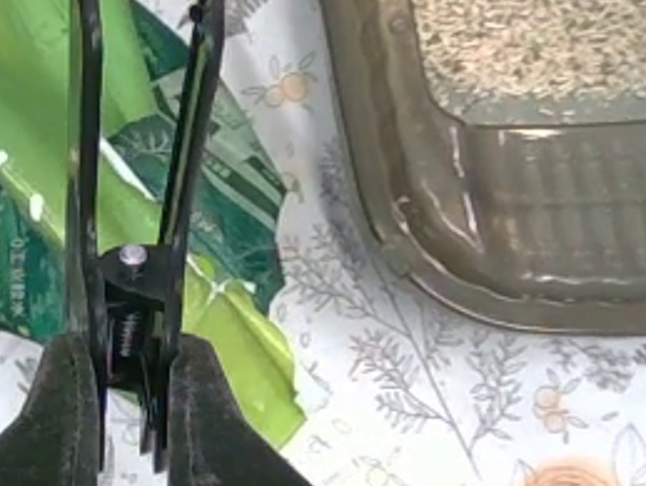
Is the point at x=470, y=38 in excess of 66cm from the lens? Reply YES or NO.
NO
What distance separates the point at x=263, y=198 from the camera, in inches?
14.1in
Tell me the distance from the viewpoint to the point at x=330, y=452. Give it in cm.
42.6cm
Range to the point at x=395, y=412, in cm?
42.8cm
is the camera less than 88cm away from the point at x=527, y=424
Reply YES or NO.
YES
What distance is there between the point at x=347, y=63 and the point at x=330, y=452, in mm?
168mm
